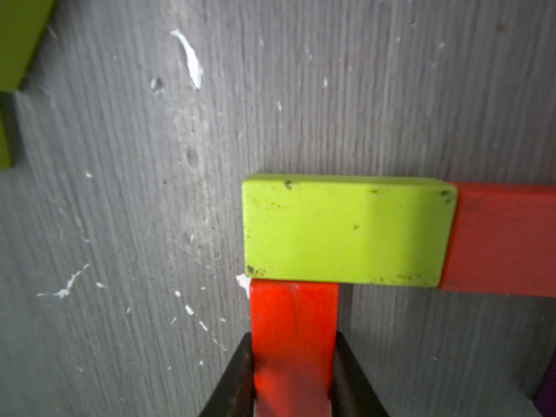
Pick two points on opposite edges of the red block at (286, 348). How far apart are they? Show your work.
Real size ≈ 2.7 cm
Opposite edges: (252, 348), (334, 348)
Size in the image = 334 − 252 = 82 px
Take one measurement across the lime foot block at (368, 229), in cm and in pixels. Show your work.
Real size ≈ 5.8 cm
Opposite edges: (243, 225), (449, 233)
Size in the image = √((449 − 243)² + (233 − 225)²) = 206 px
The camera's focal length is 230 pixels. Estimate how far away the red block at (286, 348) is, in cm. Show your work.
Depth = focal length × real size ÷ size in the image = 230 × 2.7 ÷ 82 = 7.6 cm
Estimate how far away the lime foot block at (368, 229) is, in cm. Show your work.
Depth = focal length × real size ÷ size in the image = 230 × 5.8 ÷ 206 = 6.5 cm
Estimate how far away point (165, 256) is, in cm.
9.1
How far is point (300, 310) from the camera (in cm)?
7.3
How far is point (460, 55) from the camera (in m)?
0.07
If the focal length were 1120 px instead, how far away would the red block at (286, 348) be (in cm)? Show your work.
Depth = focal length × real size ÷ size in the image = 1120 × 2.7 ÷ 82 = 36.9 cm
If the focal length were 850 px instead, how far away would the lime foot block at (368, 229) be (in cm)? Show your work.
Depth = focal length × real size ÷ size in the image = 850 × 5.8 ÷ 206 = 23.9 cm
